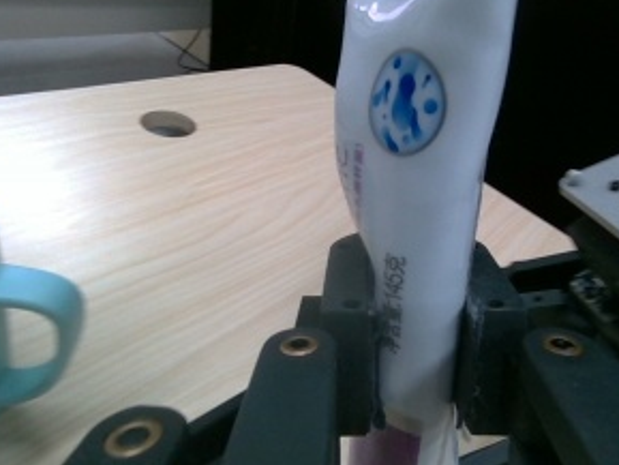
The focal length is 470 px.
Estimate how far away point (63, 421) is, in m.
0.22
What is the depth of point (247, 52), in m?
1.44
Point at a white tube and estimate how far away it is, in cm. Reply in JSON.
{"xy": [427, 33], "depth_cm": 6.4}
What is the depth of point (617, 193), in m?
0.18
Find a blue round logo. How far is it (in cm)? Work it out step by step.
Location: (408, 91)
Opposite edges: (408, 50), (408, 153)
Apparent size = 153 - 50 = 103 px
Physical size ≈ 1.4 cm
Distance = focal length × physical size / apparent size = 470 × 1.4 / 103 = 6.4 cm
